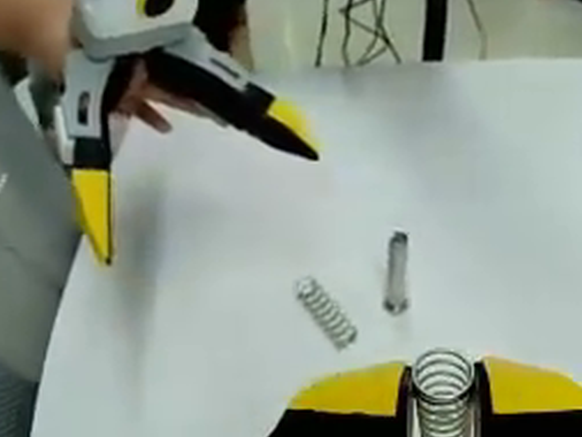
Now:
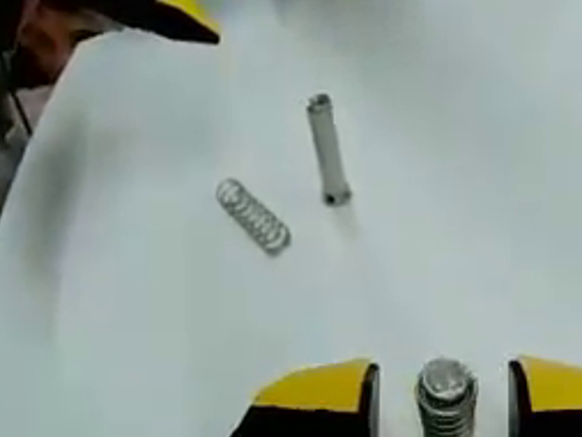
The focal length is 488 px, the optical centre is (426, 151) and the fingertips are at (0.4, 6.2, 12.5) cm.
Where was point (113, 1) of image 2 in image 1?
[222, 100]
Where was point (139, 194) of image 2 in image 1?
[222, 274]
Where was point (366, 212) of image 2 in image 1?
[420, 324]
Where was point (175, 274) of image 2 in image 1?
[256, 353]
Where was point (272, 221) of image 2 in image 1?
[341, 318]
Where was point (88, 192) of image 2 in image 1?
[171, 260]
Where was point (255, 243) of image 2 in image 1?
[325, 335]
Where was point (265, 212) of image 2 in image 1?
[335, 308]
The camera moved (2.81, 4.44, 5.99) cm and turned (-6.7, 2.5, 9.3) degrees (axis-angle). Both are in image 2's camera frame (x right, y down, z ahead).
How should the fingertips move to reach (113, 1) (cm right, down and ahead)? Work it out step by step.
Match in image 1: (222, 100)
Lens distortion: too large to triangulate
Depth by eye ≈ 22.9 cm
Right of the camera ≈ -18.0 cm
Down from the camera ≈ -8.6 cm
Offset = (right, down, depth) − fingertips = (-18.0, -8.6, 22.9) − (0.4, 6.2, 12.5) = (-18.4, -14.8, 10.4) cm
If I closed now, would that point be between the fingertips? no
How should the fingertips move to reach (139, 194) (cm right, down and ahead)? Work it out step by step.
Match in image 1: (222, 274)
Lens distortion: too large to triangulate
Depth by eye ≈ 25.9 cm
Right of the camera ≈ -17.5 cm
Down from the camera ≈ 2.6 cm
Offset = (right, down, depth) − fingertips = (-17.5, 2.6, 25.9) − (0.4, 6.2, 12.5) = (-17.9, -3.6, 13.4) cm
If I closed now, would that point be between the fingertips? no
